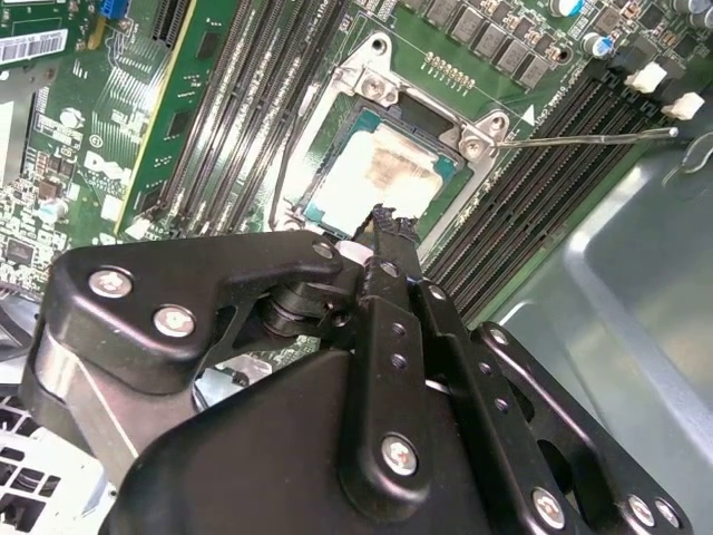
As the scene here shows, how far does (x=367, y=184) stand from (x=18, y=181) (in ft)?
0.49

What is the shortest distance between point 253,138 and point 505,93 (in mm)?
100

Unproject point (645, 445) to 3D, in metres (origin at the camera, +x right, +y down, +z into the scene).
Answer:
(0.092, 0.057, 0.137)

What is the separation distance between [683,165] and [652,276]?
47mm

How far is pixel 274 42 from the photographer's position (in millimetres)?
159

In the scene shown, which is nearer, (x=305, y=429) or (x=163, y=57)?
(x=305, y=429)

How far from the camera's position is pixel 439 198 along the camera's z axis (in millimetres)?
193

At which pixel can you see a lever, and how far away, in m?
(585, 139), 0.175 m

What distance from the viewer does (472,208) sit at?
0.20 metres

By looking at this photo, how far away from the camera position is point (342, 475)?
0.201 feet

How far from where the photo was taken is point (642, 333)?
15.6 centimetres

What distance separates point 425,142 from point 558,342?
4.00 inches

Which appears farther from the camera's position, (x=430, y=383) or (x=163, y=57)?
(x=163, y=57)

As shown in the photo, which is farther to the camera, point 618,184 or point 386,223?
point 618,184

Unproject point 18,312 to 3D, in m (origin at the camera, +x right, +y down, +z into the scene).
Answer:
(-0.182, 0.026, 0.237)

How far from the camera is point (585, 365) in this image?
0.17 m

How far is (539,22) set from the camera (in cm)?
15.6

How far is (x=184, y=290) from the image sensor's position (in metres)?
0.08
